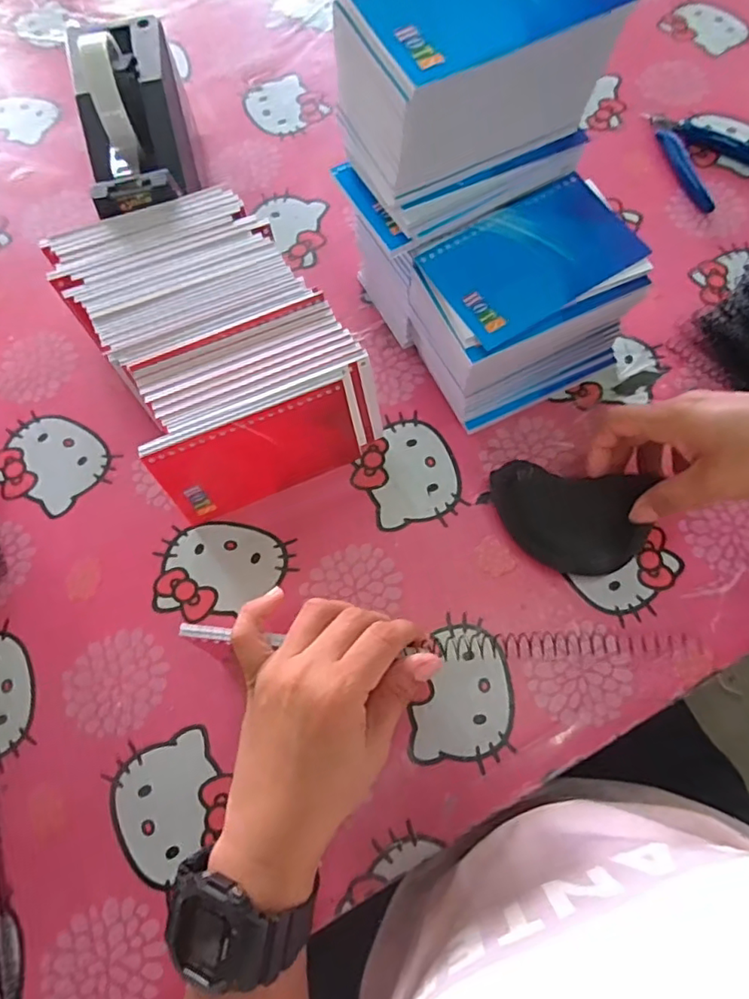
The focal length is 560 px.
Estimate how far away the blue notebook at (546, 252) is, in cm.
35.9
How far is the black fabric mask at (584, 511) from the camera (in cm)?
37.0
